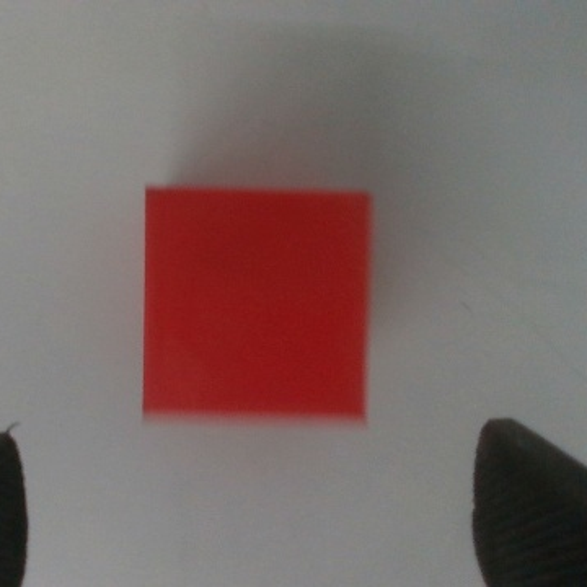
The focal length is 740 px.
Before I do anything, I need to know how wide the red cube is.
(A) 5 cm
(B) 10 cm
(A)
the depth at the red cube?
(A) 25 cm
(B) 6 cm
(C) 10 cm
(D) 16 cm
(D)
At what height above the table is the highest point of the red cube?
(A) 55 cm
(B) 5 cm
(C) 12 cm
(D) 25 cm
(B)
